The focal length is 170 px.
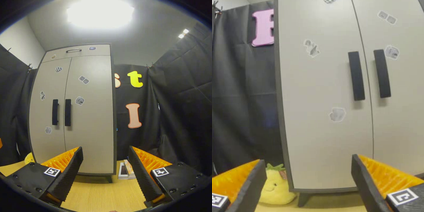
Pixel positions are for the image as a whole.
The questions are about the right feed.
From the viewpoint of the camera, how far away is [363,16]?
1.550 feet

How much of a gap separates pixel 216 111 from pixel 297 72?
94.7 cm

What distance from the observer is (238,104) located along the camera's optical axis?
1127 mm

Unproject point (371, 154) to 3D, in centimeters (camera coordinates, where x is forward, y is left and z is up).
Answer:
(48.9, -16.4, -17.4)

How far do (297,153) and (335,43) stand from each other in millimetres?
412

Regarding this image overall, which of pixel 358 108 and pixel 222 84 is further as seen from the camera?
pixel 222 84

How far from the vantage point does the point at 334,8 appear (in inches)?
19.06

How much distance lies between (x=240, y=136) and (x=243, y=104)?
0.891 ft

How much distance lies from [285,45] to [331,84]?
21.4 centimetres

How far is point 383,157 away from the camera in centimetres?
48.1

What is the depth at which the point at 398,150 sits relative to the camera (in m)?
0.472

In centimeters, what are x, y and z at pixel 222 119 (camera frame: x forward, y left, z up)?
(112.3, 70.1, -14.0)

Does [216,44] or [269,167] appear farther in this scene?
[216,44]

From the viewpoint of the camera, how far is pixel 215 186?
9.3 cm

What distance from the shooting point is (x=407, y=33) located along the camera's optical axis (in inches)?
17.74

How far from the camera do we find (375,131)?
1.589 feet

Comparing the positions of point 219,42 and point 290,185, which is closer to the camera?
point 290,185
